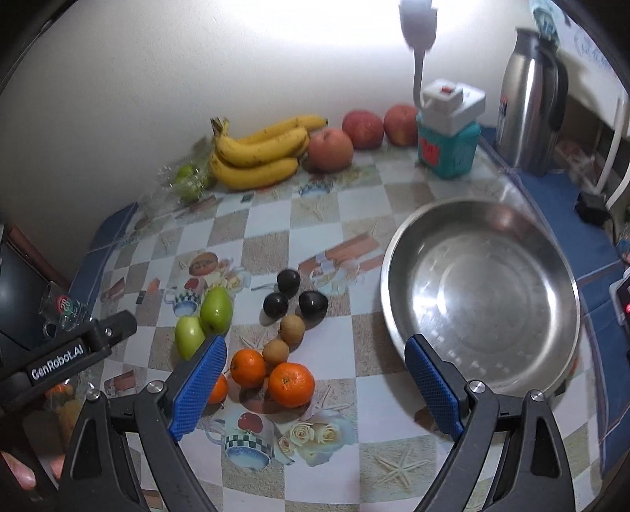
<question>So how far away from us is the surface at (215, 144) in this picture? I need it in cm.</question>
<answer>37.0 centimetres</answer>
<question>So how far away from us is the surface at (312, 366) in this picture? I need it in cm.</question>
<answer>21.4 centimetres</answer>
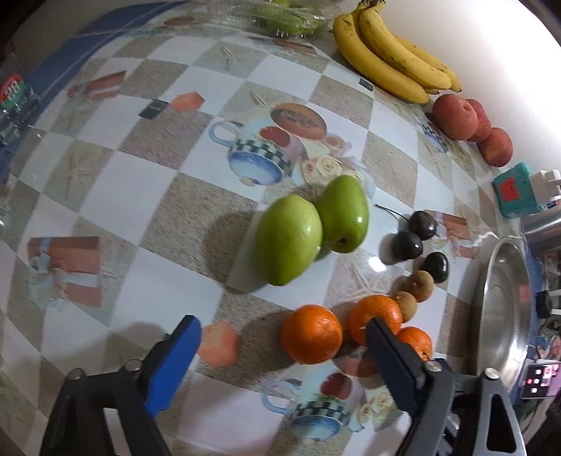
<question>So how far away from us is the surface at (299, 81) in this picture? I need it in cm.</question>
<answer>21.3 centimetres</answer>
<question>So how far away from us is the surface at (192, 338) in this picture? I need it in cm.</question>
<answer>9.2 centimetres</answer>
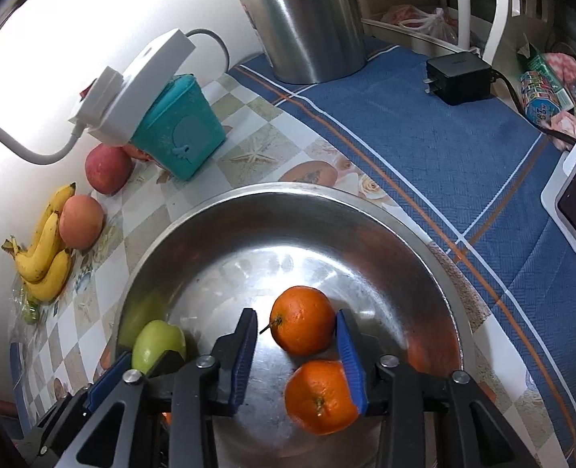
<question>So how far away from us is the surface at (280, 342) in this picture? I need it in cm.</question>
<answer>11.1 centimetres</answer>
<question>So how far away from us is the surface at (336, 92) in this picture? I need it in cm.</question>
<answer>22.7 centimetres</answer>
